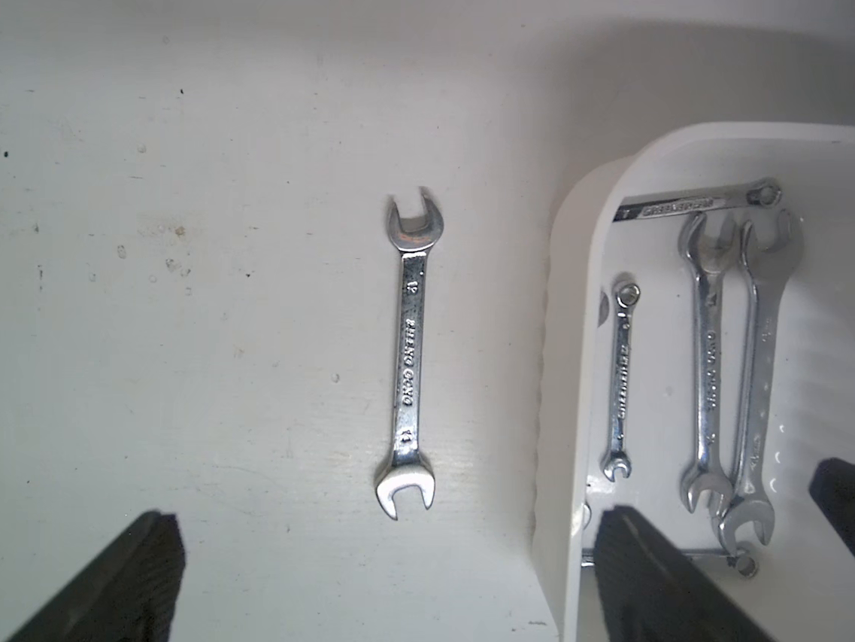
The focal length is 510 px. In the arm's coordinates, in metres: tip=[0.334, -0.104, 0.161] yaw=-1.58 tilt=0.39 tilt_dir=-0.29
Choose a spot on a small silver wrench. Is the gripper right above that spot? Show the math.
Small silver wrench: at (709, 257)
Spot straight below the gripper: (360, 324)
Offset right in the image ≈ 0.180 m
Offset up in the image ≈ 0.029 m
Image right, in the arm's axes = (cos(yaw), sin(yaw)) = (cos(-1.58), sin(-1.58)) = (-0.009, -1.000)
Image up, in the arm's axes = (-sin(yaw), cos(yaw)) = (1.000, -0.009)
Move = offset right × image right + offset up × image up = 0.180 × (-0.009, -1.000) + 0.029 × (1.000, -0.009) = (0.027, -0.180) m
Target = tip + move = (0.334, -0.104) + (0.027, -0.180) = (0.361, -0.284) m
Length of the move = √(0.027² + (-0.180)²) = 0.182 m
Lined up (within 0.02 m)? 0.182 ≥ 0.02, so no
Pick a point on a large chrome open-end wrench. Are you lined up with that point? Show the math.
Large chrome open-end wrench: at (769, 266)
Spot straight below the gripper: (360, 324)
Offset right in the image ≈ 0.214 m
Offset up in the image ≈ 0.023 m
Image right, in the arm's axes = (cos(yaw), sin(yaw)) = (cos(-1.58), sin(-1.58)) = (-0.009, -1.000)
Image up, in the arm's axes = (-sin(yaw), cos(yaw)) = (1.000, -0.009)
Move = offset right × image right + offset up × image up = 0.214 × (-0.009, -1.000) + 0.023 × (1.000, -0.009) = (0.021, -0.214) m
Target = tip + move = (0.334, -0.104) + (0.021, -0.214) = (0.355, -0.318) m
Length of the move = √(0.021² + (-0.214)²) = 0.215 m
Lined up (within 0.02 m)? 0.215 ≥ 0.02, so no
